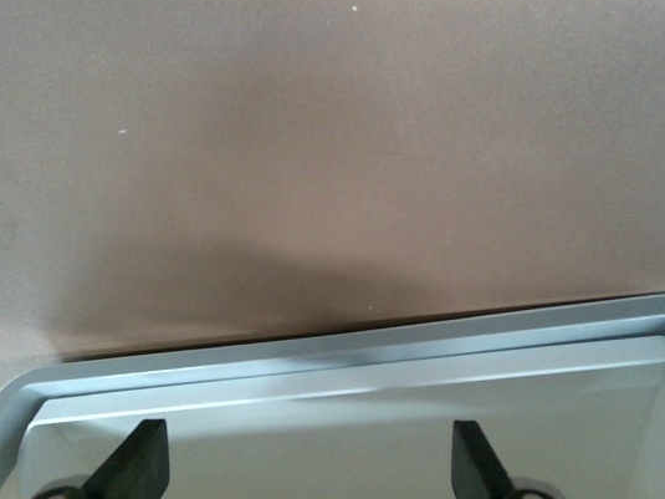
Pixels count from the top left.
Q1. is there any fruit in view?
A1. no, none in view

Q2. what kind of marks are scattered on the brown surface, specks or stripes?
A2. specks

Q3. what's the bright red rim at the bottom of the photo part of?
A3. the rim is grey rather than red, and it's the edge of a pale container-like object.

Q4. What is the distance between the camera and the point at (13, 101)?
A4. about 15.2 cm

